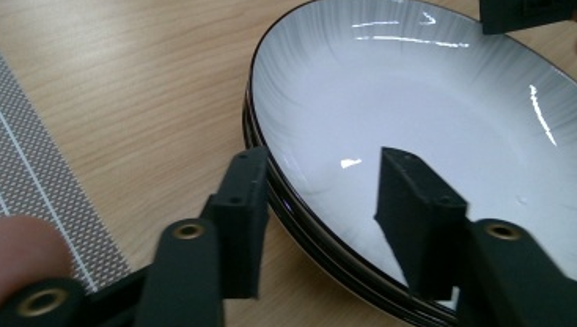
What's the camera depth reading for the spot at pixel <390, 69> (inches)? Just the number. 7.8
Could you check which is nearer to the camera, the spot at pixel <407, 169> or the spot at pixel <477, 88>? spot at pixel <407, 169>
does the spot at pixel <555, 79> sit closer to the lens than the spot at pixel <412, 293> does No
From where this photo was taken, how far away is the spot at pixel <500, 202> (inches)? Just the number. 6.8
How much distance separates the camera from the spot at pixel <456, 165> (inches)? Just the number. 7.2
